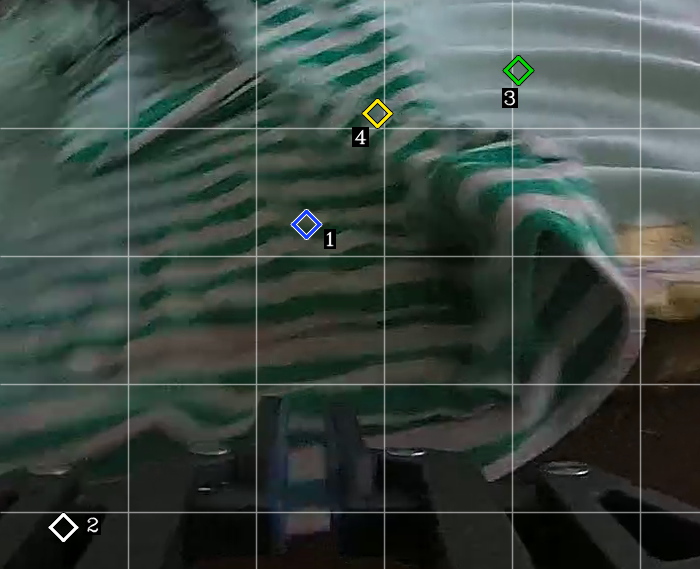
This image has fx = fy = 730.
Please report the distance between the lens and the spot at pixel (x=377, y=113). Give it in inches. 11.4
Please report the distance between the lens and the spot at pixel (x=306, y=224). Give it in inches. 10.7
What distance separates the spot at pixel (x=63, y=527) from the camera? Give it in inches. 3.0
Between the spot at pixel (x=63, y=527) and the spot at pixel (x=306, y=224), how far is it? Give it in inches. 8.0
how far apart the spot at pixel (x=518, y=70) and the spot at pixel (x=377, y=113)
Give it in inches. 2.9
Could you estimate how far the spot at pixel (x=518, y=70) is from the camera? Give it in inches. 12.3
